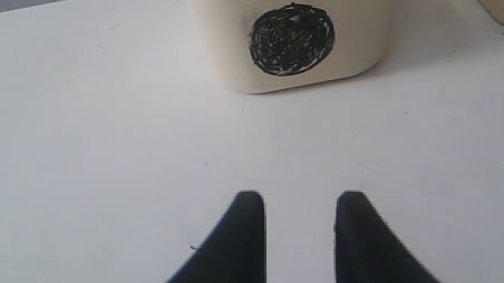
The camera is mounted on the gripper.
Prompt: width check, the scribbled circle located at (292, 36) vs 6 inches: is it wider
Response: no

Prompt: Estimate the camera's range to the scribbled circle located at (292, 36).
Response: It's roughly 433 millimetres from the lens.

